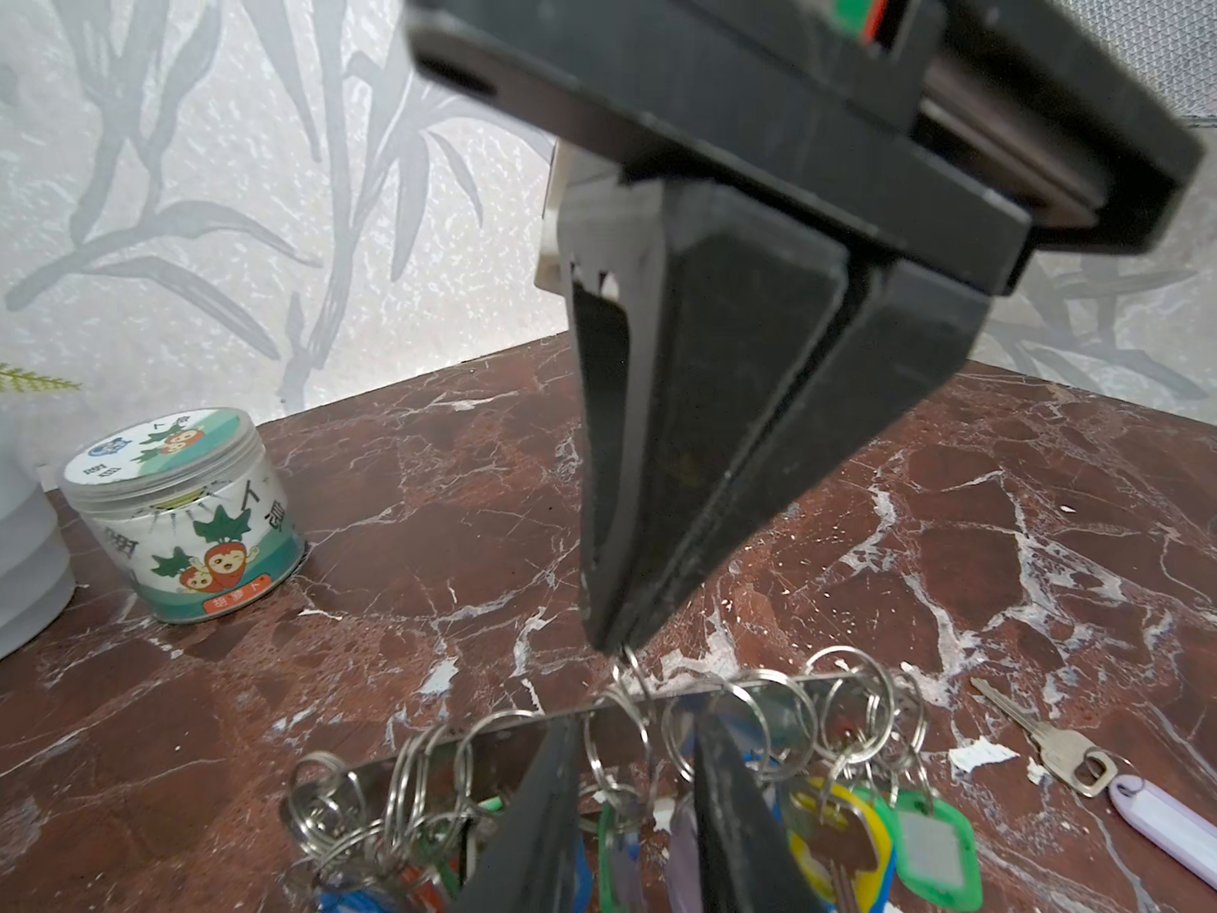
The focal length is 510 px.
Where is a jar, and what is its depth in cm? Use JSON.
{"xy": [176, 492], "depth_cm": 25.9}
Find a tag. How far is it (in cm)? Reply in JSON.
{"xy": [1215, 857], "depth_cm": 17.9}
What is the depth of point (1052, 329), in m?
0.525
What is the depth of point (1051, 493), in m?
0.350
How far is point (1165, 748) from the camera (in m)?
0.212
